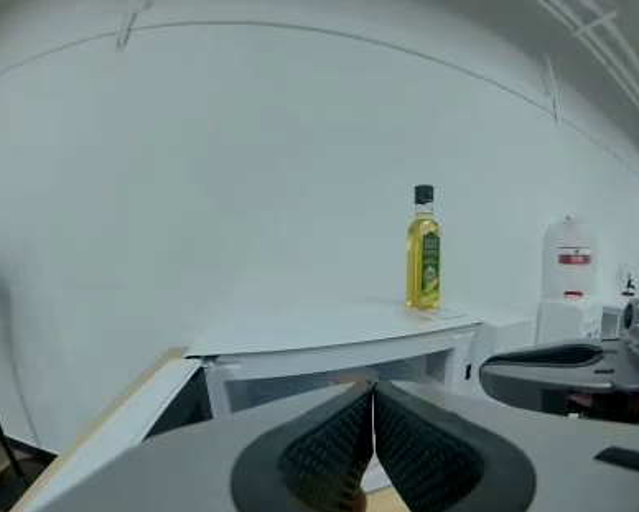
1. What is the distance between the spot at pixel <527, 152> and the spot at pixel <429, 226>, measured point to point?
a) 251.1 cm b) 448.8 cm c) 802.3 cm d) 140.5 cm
d
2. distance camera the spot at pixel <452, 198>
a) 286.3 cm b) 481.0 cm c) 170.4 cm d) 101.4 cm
d
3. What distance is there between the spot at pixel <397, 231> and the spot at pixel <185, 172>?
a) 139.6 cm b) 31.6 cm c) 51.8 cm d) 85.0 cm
d
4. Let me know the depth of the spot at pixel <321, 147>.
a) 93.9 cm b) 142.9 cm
a
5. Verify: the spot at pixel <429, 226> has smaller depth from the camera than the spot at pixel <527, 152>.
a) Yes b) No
a
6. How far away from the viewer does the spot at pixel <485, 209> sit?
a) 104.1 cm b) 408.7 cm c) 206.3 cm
a
